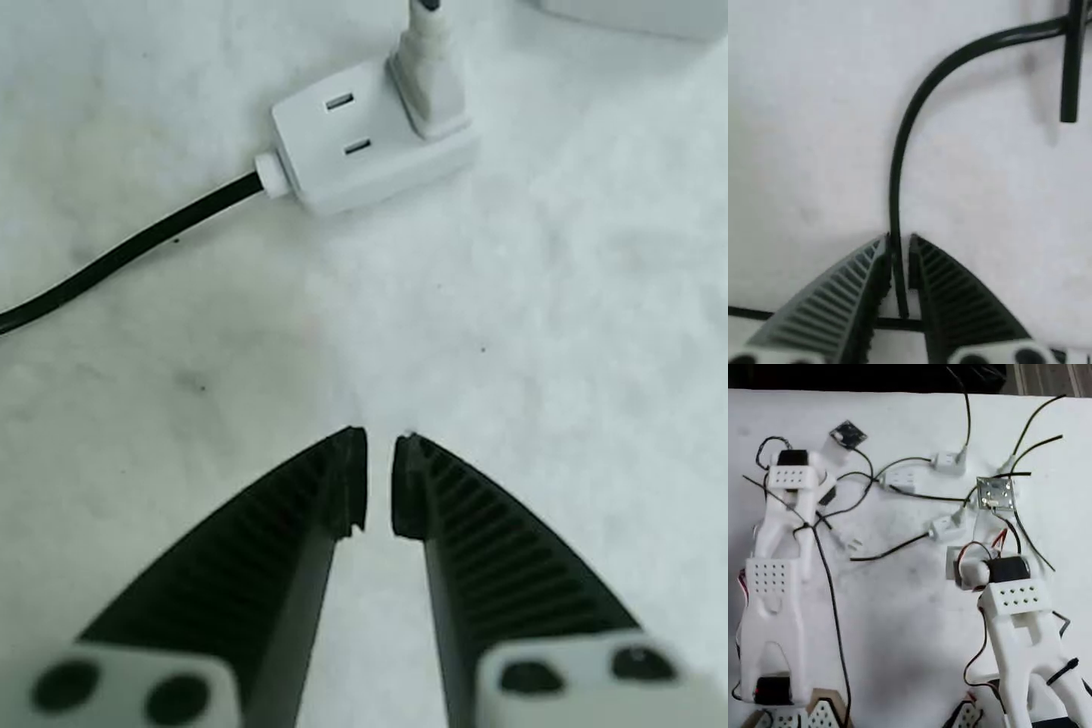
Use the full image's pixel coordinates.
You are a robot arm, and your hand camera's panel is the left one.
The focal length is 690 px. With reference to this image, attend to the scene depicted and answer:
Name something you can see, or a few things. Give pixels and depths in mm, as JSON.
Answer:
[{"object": "white socket", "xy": [348, 145], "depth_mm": 170}]

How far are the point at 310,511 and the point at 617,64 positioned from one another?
0.140m

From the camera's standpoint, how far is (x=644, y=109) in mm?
174

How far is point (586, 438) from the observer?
18.0cm

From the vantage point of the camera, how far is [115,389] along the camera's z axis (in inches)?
7.94

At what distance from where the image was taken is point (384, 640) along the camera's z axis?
192mm

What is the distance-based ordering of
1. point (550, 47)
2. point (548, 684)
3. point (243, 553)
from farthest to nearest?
point (550, 47) > point (243, 553) > point (548, 684)

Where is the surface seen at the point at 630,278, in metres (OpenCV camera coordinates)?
(0.069, -0.022, 0.176)

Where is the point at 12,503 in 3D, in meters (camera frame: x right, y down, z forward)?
(-0.103, 0.041, 0.209)

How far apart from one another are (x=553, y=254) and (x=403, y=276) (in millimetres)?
40

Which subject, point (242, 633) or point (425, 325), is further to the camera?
point (425, 325)

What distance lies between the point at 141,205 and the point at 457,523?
13.7 centimetres

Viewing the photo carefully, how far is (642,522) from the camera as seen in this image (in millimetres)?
178

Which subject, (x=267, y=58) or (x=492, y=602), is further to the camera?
(x=267, y=58)

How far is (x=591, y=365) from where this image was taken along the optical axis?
0.179 metres

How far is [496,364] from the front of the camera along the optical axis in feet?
0.601

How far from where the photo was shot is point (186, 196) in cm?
19.4

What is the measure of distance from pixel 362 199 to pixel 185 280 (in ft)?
0.184
